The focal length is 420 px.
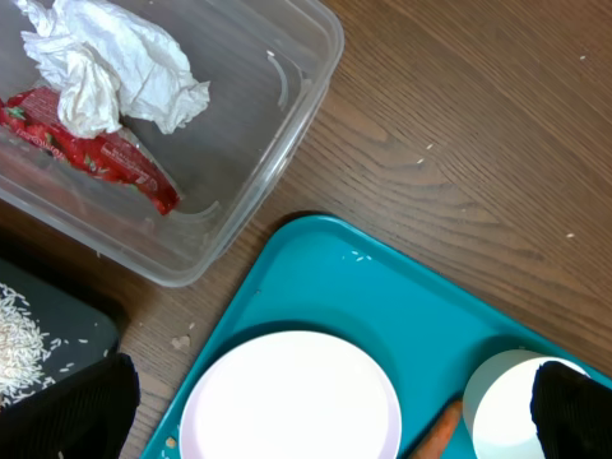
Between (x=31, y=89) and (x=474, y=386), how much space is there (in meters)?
0.42

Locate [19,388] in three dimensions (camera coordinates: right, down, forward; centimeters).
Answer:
(-22.9, 12.7, 34.7)

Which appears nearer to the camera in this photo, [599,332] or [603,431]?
[603,431]

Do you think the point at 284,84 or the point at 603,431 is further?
the point at 284,84

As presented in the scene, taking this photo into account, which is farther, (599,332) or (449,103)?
(599,332)

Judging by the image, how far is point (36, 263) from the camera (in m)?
0.34

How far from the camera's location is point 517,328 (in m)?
0.36

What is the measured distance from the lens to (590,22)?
1.140ft

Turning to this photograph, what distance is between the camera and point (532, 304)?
0.38m

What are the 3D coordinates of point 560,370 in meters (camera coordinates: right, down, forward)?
(0.053, 0.030, 0.083)

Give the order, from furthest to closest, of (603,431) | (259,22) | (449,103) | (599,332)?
(599,332) → (449,103) → (259,22) → (603,431)

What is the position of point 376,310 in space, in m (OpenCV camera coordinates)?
(0.063, 0.072, 0.364)

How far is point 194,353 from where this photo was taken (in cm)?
36.0

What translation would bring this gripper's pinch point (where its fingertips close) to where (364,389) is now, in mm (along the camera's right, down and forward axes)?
(45, 107, 267)

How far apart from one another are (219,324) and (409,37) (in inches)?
11.23

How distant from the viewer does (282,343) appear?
0.35m

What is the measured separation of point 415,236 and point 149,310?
0.23 metres

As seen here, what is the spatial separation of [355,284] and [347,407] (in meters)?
0.11

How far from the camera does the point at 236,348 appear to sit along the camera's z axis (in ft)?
1.11

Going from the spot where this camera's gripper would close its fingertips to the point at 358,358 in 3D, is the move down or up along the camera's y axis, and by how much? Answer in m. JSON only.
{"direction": "down", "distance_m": 0.077}

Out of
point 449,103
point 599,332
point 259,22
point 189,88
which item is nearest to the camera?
point 189,88

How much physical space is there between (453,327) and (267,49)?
288 mm

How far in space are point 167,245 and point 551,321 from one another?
0.36 metres

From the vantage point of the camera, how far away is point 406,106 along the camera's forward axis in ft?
1.14

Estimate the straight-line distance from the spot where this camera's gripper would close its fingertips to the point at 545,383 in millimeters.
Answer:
47

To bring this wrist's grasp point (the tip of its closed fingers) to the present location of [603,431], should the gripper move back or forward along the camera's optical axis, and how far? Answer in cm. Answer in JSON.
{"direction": "back", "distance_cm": 2.7}

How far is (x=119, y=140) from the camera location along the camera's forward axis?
0.991 ft
